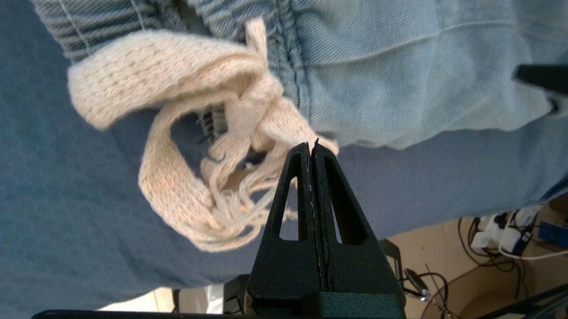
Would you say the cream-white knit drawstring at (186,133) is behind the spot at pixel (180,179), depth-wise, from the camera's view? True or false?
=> True.
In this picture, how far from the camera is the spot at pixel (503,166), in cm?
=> Approximately 28.9 cm.
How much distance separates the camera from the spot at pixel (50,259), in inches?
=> Approximately 6.6 in.
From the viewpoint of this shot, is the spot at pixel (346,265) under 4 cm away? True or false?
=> False.
